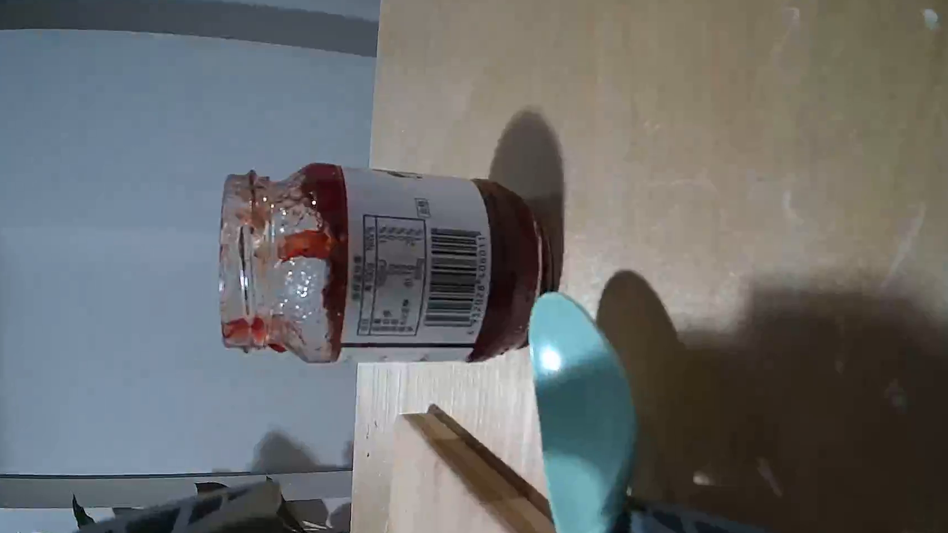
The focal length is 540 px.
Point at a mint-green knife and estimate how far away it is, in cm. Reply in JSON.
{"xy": [579, 379], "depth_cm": 11.5}
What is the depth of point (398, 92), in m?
0.33
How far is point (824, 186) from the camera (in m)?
0.08
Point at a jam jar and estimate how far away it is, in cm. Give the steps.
Position in the image: (341, 259)
Edge pixels: (219, 263), (555, 263)
Apparent span = 555 − 219 = 336 px
Actual span ≈ 9.0 cm
Depth = focal length × actual span / apparent span = 540 × 9.0 / 336 = 14.5 cm
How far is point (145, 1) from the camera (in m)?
1.37
